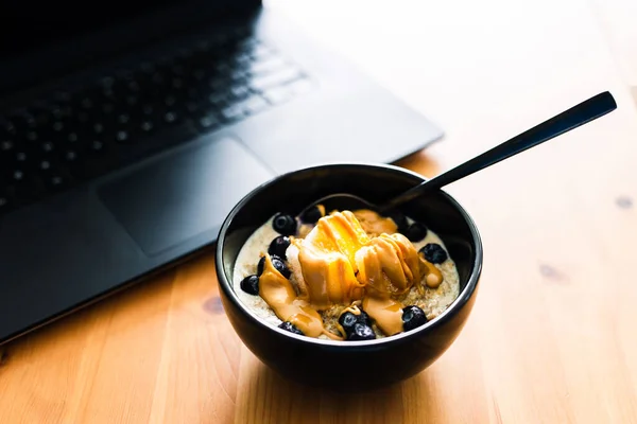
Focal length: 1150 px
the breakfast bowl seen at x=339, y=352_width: 13.2 cm
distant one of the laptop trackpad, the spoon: the laptop trackpad
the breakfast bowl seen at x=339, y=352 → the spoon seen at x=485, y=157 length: 14.1 cm
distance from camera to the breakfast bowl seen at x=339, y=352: 56.2 cm
